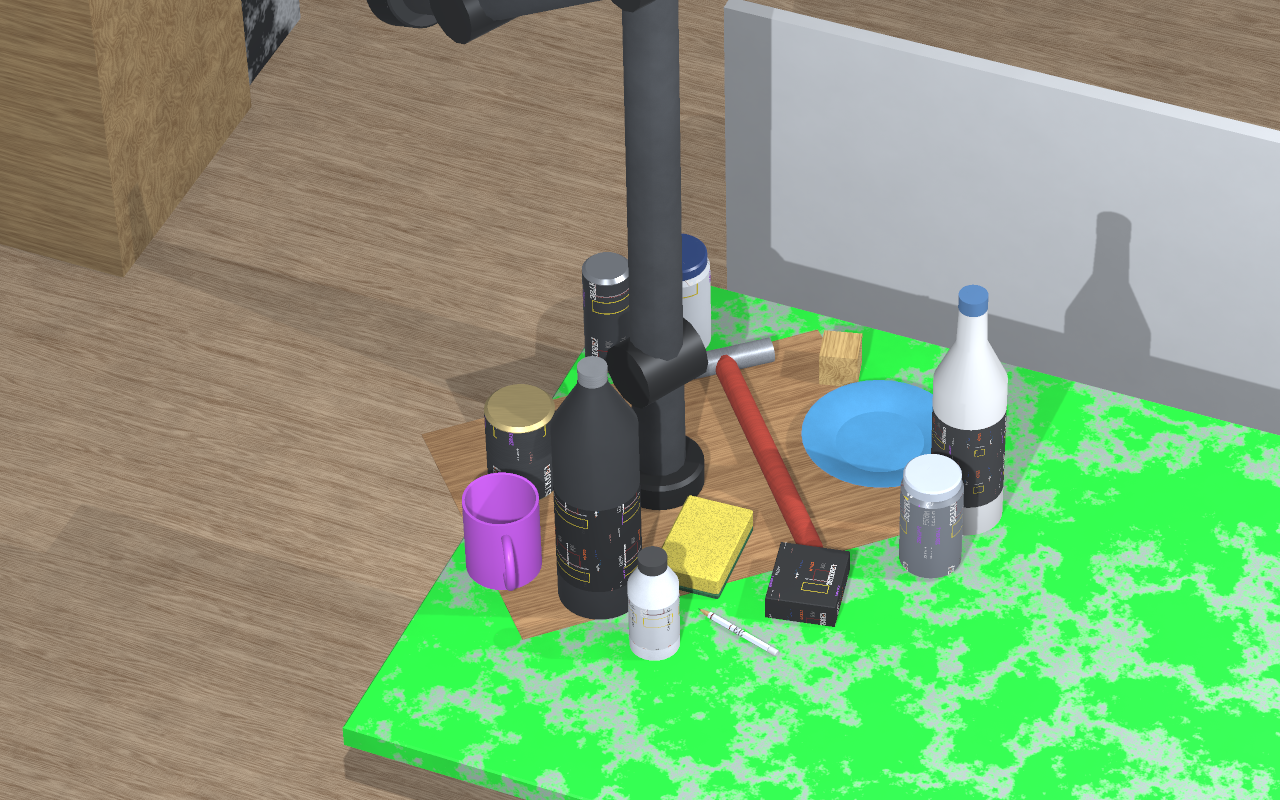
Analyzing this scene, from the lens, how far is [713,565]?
16.148 feet

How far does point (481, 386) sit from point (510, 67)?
644 mm

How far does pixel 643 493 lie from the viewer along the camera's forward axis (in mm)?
5006

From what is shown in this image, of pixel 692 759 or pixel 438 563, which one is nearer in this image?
pixel 692 759

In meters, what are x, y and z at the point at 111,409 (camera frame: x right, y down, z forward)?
(-0.670, 0.012, 6.081)

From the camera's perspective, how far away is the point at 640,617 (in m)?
4.828

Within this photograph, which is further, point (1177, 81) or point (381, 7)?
point (1177, 81)

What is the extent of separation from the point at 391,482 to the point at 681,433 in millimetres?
1046

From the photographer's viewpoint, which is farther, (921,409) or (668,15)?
(921,409)

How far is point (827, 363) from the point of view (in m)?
5.139

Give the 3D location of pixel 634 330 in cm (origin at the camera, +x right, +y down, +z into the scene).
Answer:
(-0.6, -7.1, 488.7)

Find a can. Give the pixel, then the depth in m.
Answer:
[605,302], 5.109 m

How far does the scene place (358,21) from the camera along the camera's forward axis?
6.650 m

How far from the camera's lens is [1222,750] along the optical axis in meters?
4.758

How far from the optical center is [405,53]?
6596mm

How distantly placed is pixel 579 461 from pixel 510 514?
9.18 inches

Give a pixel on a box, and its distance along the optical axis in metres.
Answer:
(807, 584), 4.898 metres

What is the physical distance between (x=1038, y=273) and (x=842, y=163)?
25.7cm

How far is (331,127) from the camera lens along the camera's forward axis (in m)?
6.483
